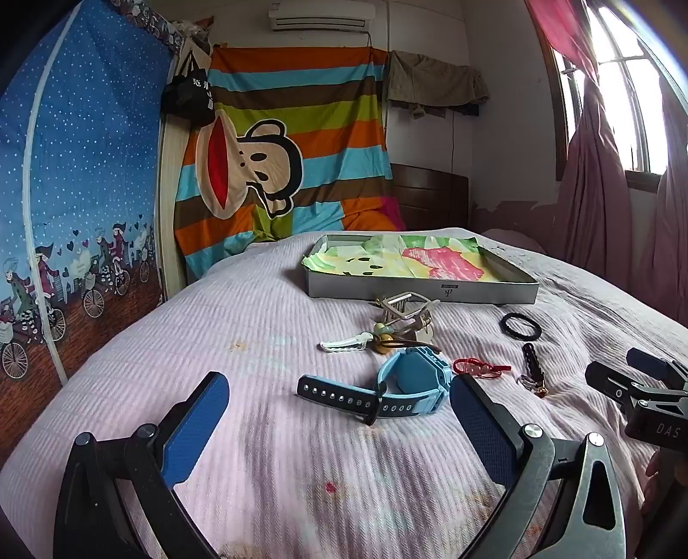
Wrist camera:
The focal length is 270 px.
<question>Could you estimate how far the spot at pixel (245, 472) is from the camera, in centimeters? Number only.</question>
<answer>10.4</answer>
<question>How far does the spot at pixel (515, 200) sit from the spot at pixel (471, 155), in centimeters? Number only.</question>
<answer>62.0</answer>
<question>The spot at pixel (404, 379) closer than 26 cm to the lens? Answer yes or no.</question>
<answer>yes</answer>
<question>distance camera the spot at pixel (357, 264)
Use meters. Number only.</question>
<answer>0.462</answer>
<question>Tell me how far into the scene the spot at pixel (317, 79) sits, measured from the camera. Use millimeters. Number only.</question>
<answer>1315</answer>
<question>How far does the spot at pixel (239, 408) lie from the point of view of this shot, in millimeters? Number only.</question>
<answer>139</answer>
